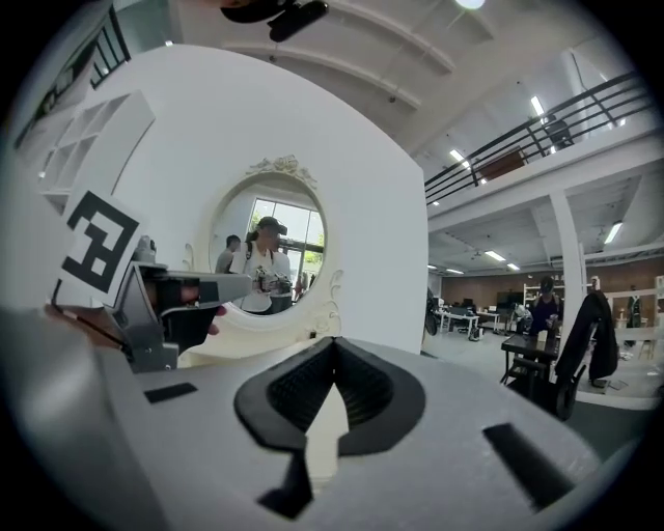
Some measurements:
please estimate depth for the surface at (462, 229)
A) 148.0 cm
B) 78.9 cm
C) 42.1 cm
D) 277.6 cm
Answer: D) 277.6 cm
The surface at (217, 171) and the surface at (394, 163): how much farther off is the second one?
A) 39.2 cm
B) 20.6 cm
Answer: A) 39.2 cm
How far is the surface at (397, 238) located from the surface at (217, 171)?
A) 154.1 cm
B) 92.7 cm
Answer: B) 92.7 cm
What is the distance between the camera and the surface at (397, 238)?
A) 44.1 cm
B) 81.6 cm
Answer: B) 81.6 cm
